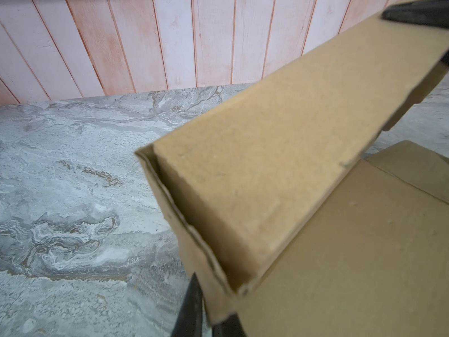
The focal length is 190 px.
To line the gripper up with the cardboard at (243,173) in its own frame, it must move 6.1 centimeters up.
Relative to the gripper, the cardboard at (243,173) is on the right.
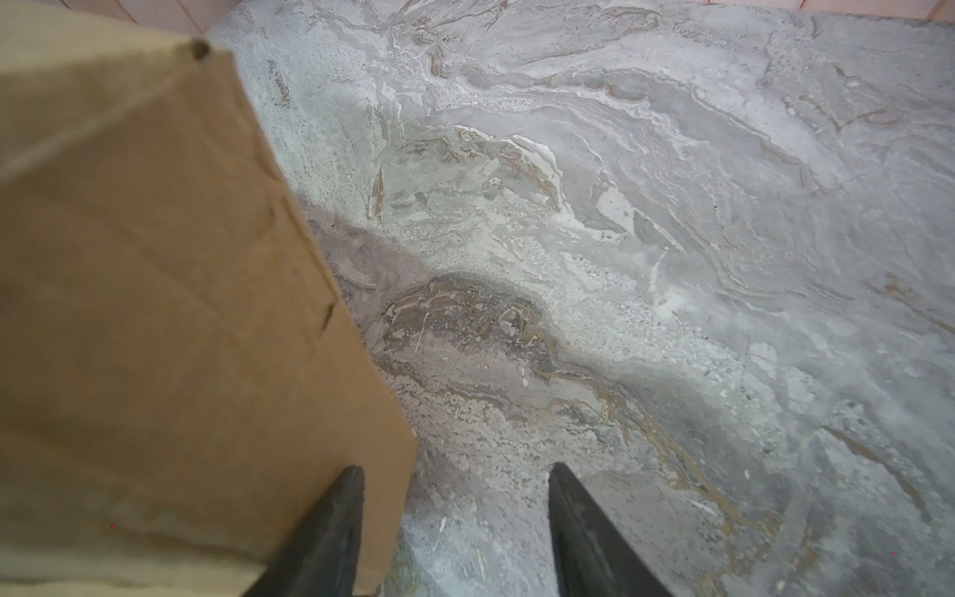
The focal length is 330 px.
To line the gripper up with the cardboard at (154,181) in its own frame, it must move 7.9 centimeters up.
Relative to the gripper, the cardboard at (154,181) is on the left.
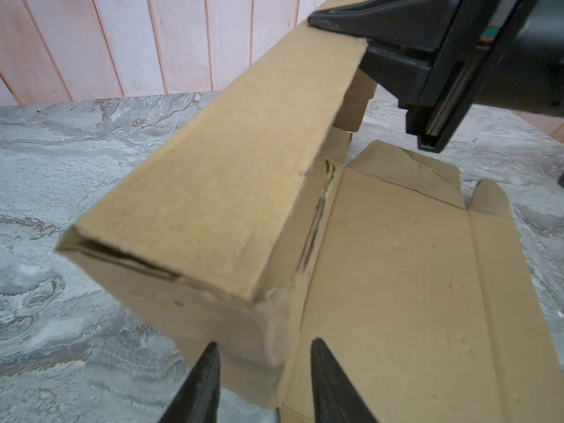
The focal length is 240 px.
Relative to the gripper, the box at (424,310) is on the right.
